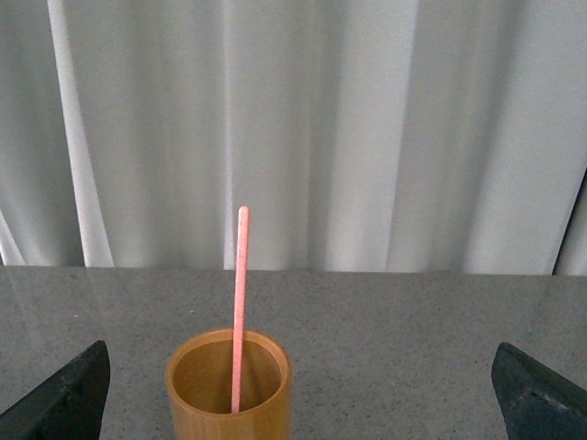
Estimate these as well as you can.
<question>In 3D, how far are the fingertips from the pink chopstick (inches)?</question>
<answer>9.2 inches</answer>
